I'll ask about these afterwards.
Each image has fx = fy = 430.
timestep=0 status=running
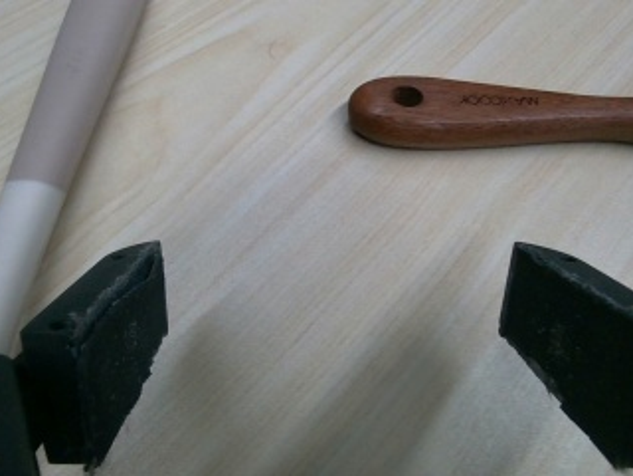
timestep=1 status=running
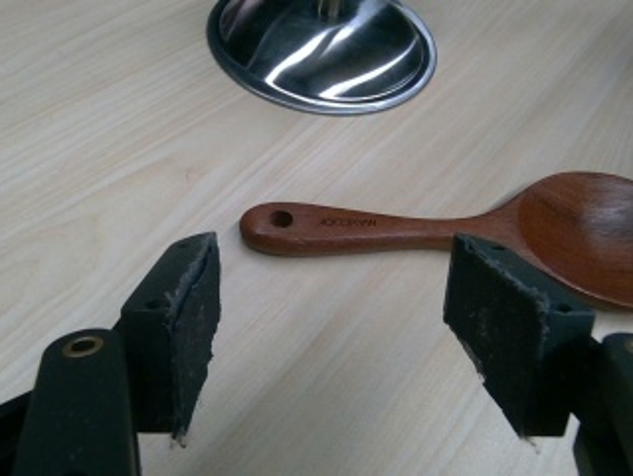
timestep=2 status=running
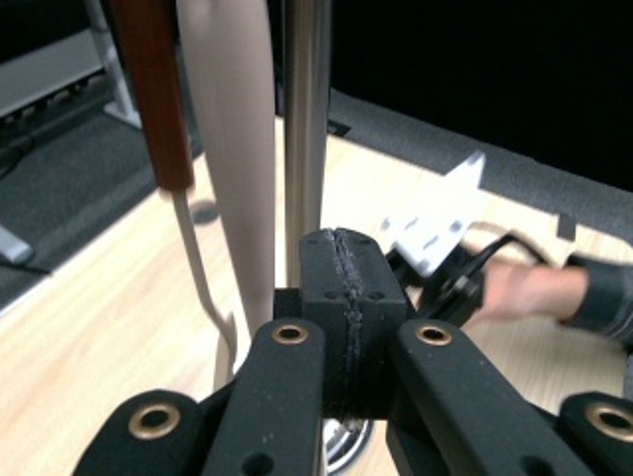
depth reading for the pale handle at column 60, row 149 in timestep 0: 11.6 centimetres.
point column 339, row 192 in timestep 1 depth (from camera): 21.5 centimetres.
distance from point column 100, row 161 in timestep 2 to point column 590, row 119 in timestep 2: 174.9 centimetres.
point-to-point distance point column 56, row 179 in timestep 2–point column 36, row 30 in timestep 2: 53.7 centimetres.
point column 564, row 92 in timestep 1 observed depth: 28.5 centimetres.
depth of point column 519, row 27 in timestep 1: 32.1 centimetres.
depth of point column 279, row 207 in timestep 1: 18.9 centimetres.
